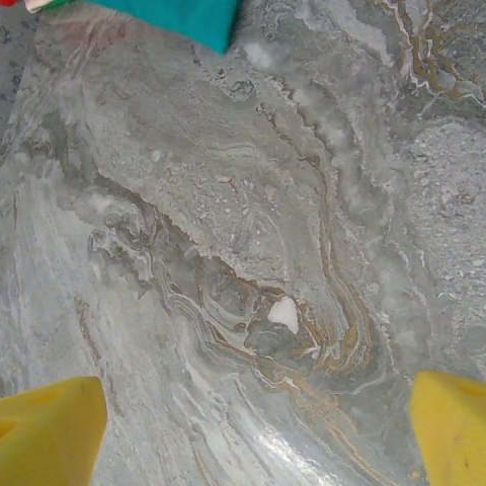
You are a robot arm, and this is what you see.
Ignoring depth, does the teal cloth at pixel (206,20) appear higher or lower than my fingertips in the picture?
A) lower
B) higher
B
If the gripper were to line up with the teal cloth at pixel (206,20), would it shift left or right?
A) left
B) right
A
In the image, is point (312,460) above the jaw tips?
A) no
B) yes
A
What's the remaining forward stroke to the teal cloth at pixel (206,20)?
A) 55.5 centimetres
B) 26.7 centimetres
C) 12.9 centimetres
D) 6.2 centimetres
B
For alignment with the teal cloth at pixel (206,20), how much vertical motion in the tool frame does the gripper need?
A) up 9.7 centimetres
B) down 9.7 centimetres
A
